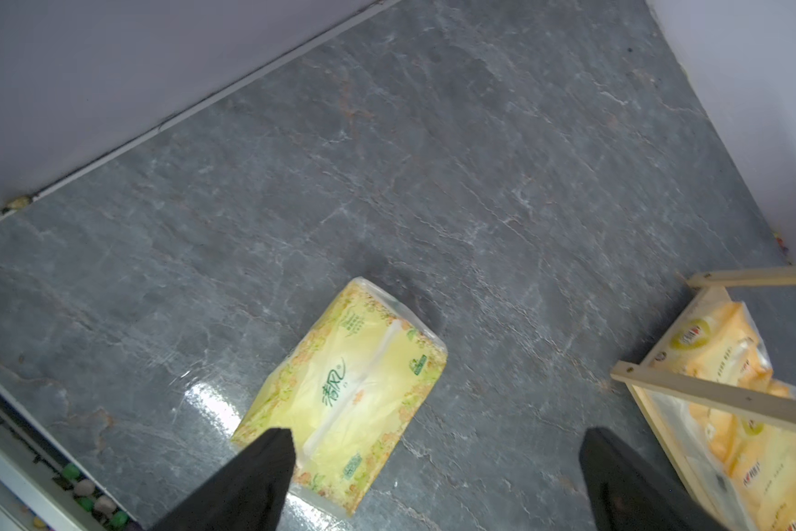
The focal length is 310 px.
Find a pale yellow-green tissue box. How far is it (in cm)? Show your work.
Location: (350, 386)
Edges: (286, 358), (402, 432)
Apparent span = √((402 − 286)² + (432 − 358)²) = 138 px
Physical span ≈ 9.6 cm
Distance = focal length × physical span / apparent span = 310 × 9.6 / 138 = 21.6 cm
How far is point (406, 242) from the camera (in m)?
0.279
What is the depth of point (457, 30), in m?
0.311
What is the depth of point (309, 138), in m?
0.262
